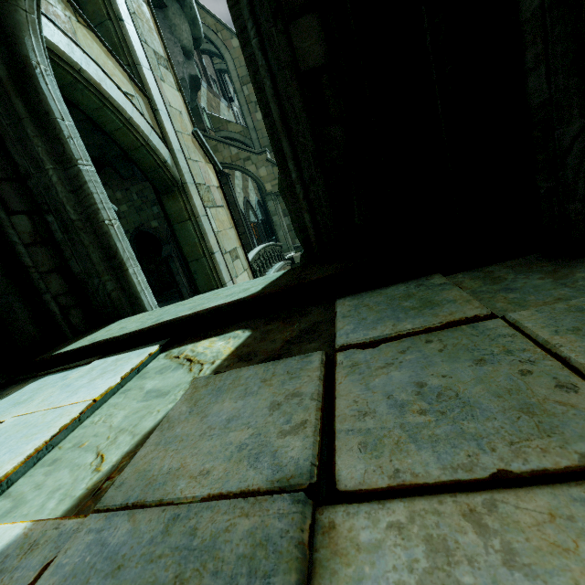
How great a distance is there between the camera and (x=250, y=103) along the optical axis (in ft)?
78.4

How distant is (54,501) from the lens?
4.08 feet

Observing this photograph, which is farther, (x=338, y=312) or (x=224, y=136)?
(x=224, y=136)

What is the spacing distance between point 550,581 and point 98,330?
418cm

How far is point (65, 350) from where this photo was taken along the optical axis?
3.06 metres

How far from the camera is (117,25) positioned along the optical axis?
6.22 meters

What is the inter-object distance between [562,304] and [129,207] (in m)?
22.6

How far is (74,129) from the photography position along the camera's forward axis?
12.3 ft

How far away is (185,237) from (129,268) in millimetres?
3476

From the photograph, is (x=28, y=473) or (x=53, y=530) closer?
(x=53, y=530)

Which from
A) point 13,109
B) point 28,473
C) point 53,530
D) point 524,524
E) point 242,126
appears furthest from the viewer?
point 242,126

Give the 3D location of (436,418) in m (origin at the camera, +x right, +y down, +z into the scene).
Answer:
(0.46, 0.41, 0.94)

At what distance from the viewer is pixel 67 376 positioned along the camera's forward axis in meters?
2.76

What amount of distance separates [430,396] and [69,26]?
7.44 metres

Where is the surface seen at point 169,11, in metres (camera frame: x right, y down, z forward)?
(-7.05, -16.13, 16.78)

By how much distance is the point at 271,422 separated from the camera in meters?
1.11

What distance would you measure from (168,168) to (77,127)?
48.9 feet

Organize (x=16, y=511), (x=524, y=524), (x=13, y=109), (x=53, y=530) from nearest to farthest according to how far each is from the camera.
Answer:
(x=524, y=524) → (x=53, y=530) → (x=16, y=511) → (x=13, y=109)

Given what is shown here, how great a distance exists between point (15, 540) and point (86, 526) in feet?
1.06

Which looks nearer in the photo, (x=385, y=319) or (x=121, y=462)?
(x=121, y=462)

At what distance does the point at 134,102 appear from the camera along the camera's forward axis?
6098mm

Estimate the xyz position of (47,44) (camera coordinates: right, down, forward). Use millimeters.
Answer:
(-3631, -3685, 4344)

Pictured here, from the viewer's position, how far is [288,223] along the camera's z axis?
2641cm
